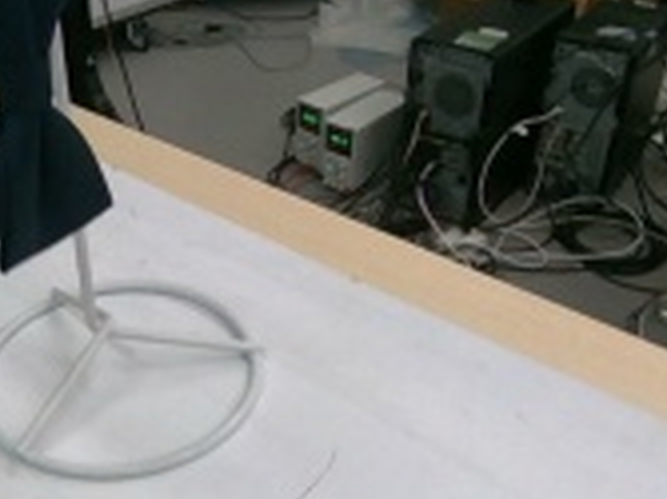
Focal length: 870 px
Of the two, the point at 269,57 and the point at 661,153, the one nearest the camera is the point at 661,153.
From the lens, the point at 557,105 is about 173 centimetres away.
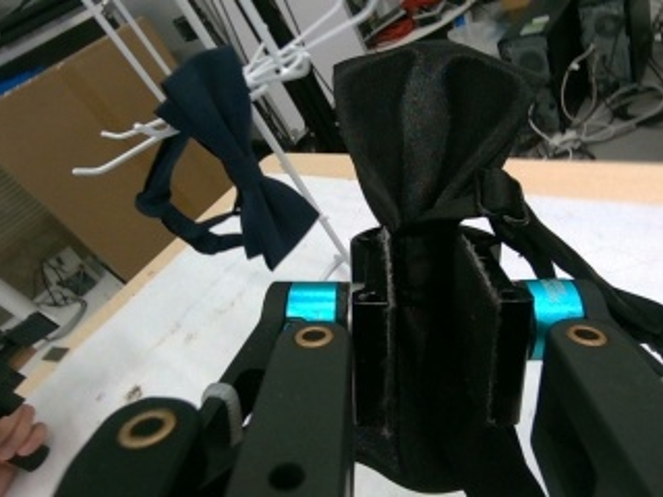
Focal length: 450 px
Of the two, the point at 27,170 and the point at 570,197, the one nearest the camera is the point at 570,197.
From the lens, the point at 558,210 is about 35 centimetres away.
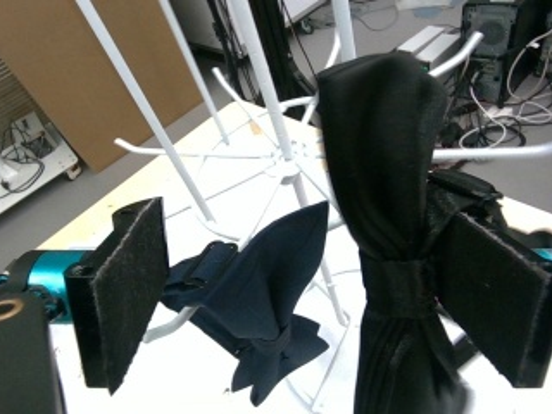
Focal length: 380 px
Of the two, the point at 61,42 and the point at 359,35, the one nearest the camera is the point at 61,42.
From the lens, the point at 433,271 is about 10 centimetres away.
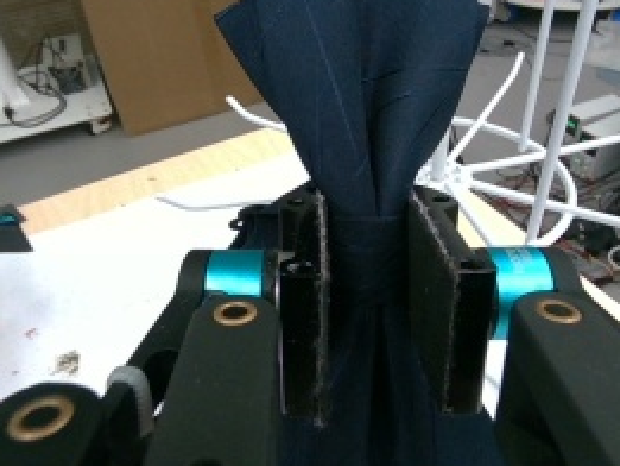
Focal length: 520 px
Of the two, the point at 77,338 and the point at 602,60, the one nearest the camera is the point at 77,338.
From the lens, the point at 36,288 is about 46 centimetres away.
